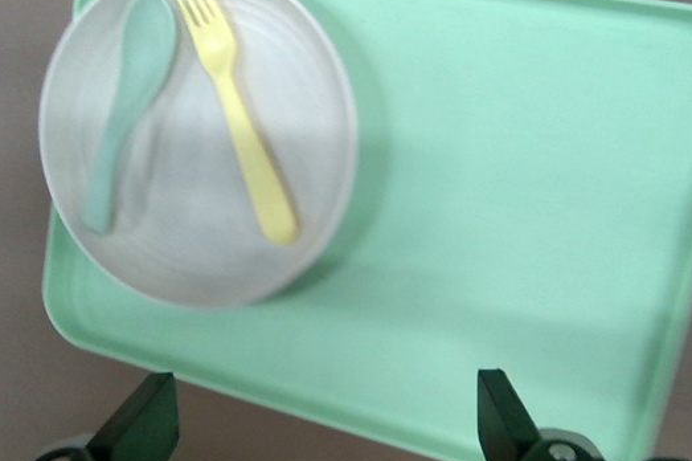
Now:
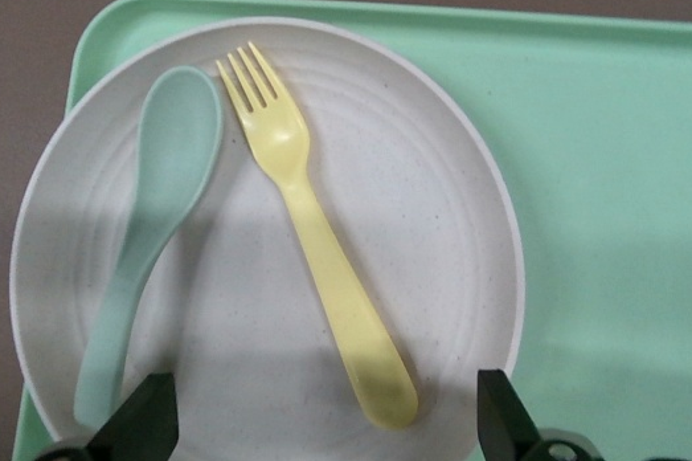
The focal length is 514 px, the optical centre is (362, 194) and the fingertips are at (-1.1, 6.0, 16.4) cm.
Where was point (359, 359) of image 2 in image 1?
[262, 201]
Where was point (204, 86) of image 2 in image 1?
[163, 7]
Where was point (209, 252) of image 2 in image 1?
[169, 121]
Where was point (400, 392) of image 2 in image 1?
[287, 223]
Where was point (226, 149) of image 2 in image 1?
[181, 51]
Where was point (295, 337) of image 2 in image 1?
[222, 183]
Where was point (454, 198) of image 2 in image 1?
[327, 95]
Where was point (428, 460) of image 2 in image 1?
[300, 263]
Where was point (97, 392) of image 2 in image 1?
[96, 208]
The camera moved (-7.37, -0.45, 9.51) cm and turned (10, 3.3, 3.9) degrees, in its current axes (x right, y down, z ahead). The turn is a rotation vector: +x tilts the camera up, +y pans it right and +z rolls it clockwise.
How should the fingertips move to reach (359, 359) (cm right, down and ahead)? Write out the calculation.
Match in image 1: (262, 201)
Lens distortion: small
Without the rotation = (262, 201) rotated by (-10, -3.3, -3.9) degrees = (232, 301)
Disparity in x = 232 - 359 = -127 px
Pixels from centre = 232 - 362 = -130 px
Depth = (focal length * move right - pixels from centre * move ahead) / disparity = (514 * (-7.37) - (-130) * 9.51) / (-127) = (-3788.18 - (-1236.3)) / (-127) = -2551.88 / (-127) = 20.1 cm
Right of the camera = (x - centre x) * depth / focal length = (359 - 362) * 20.1 / 514 = -0.1 cm
Down from the camera = (y - centre y) * depth / focal length = (359 - 194) * 20.1 / 514 = 6.5 cm
Offset = (right, down, depth) - fingertips = (-0.1, 6.5, 20.1) - (-1.1, 6.0, 16.4) = (1.0, 0.5, 3.7) cm
Between the fingers? no
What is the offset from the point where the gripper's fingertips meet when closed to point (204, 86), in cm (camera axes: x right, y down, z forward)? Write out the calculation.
Match in image 1: (163, 7)
Lens distortion: small
Without the rotation = (163, 7) rotated by (-10, -3.3, -3.9) degrees = (129, 115)
Disparity in x = 129 - 204 = -75 px
Pixels from centre = 129 - 362 = -233 px
Depth = (focal length * move right - pixels from centre * move ahead) / disparity = (514 * (-7.37) - (-233) * 9.51) / (-75) = (-3788.18 - (-2215.83)) / (-75) = -1572.35 / (-75) = 21.0 cm
Right of the camera = (x - centre x) * depth / focal length = (204 - 362) * 21.0 / 514 = -6.5 cm
Down from the camera = (y - centre y) * depth / focal length = (86 - 194) * 21.0 / 514 = -4.4 cm
Offset = (right, down, depth) - fingertips = (-6.5, -4.4, 21.0) - (-1.1, 6.0, 16.4) = (-5.4, -10.4, 4.6) cm
Between the fingers? no
